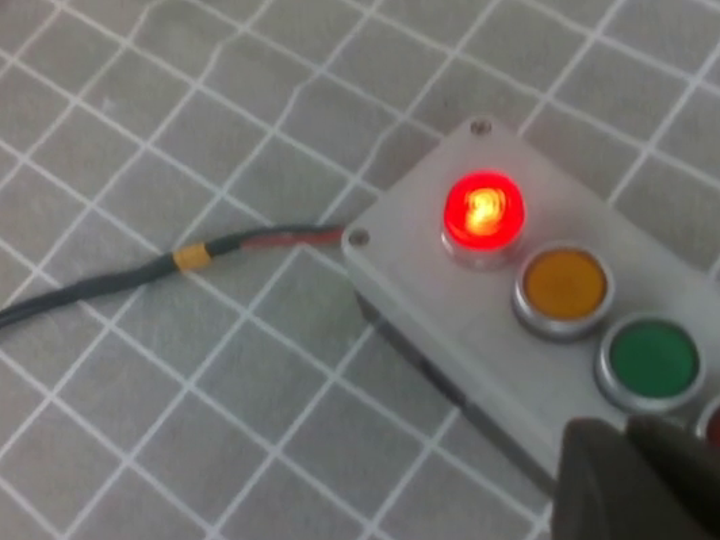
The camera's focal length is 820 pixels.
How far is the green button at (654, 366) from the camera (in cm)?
24.5
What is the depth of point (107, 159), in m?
0.395
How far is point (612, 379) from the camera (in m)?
0.238
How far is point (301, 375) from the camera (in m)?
0.338
